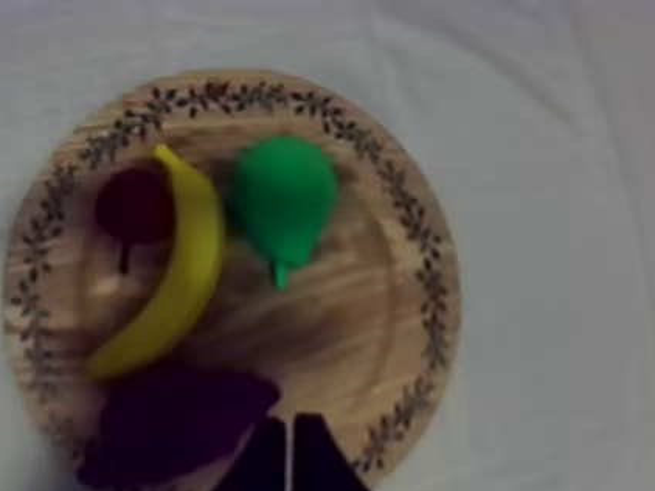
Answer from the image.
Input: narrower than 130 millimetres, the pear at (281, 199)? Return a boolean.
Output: True
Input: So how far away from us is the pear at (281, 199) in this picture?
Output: Approx. 355 millimetres.
